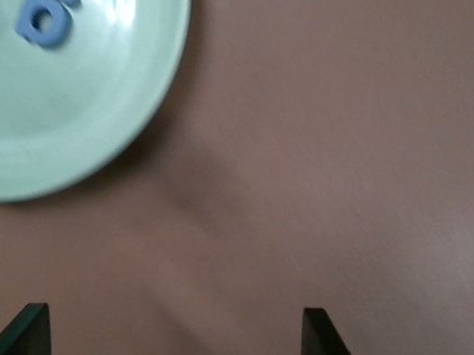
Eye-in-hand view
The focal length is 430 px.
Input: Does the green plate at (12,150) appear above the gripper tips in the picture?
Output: yes
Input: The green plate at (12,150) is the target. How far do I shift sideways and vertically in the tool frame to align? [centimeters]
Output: left: 9.1 and up: 6.5
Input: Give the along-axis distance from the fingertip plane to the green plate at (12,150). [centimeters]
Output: 6.8
